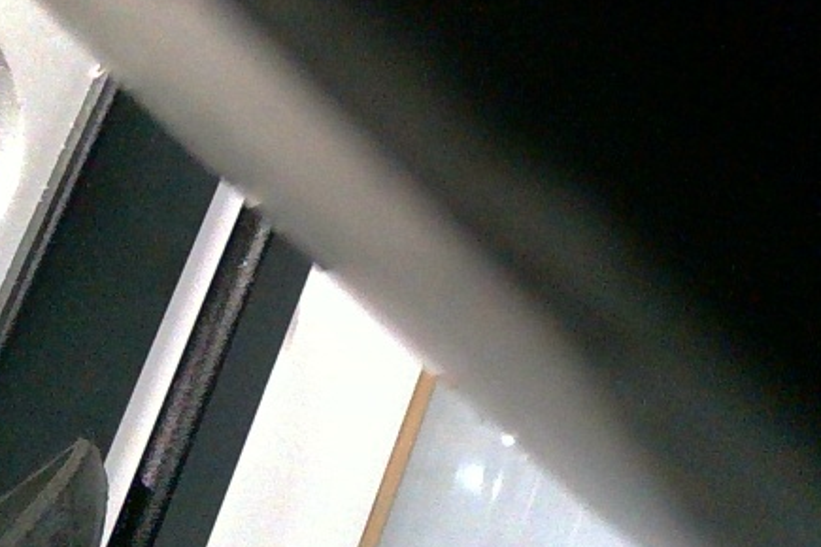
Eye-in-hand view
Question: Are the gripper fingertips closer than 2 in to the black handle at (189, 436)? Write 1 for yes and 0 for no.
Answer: 1

